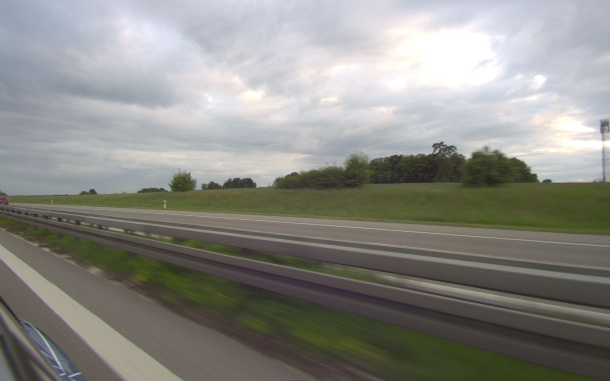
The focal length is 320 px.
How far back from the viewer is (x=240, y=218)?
2325 centimetres

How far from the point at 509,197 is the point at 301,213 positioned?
15110mm

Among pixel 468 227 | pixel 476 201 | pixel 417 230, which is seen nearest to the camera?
pixel 417 230

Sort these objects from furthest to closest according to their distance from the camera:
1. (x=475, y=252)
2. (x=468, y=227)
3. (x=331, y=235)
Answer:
(x=468, y=227) → (x=331, y=235) → (x=475, y=252)

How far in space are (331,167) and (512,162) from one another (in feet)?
58.4

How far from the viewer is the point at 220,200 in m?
40.5

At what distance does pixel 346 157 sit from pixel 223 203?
15.2 metres

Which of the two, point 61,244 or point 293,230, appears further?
point 293,230

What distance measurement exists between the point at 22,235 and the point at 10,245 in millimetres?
3664

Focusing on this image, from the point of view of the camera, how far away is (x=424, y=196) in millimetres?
24801

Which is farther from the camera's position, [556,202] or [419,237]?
[556,202]

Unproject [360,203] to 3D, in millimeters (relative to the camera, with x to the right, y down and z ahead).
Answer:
(5151, 1129, 26938)

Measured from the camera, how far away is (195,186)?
58.5m

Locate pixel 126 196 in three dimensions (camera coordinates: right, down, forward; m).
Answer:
(-33.82, 1.30, 61.75)

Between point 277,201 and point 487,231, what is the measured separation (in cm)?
2223

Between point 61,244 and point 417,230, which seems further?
point 417,230

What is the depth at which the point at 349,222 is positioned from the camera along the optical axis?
19.4 m

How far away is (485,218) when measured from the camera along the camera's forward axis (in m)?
17.2

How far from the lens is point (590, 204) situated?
1738 cm

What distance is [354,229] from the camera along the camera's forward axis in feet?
51.2

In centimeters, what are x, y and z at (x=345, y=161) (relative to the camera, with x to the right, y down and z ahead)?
(515, -306, 3618)

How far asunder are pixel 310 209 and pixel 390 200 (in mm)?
6841

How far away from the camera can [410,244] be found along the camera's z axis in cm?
1076
